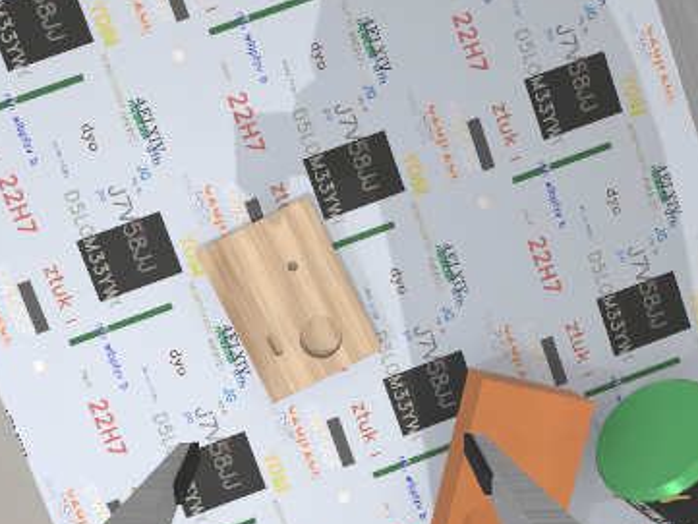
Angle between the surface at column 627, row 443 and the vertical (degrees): 0°
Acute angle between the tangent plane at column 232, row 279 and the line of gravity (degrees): 90°
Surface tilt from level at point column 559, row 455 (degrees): 0°
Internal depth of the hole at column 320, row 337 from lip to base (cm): 1 centimeter
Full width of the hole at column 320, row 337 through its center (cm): 3 centimeters
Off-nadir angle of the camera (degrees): 6°
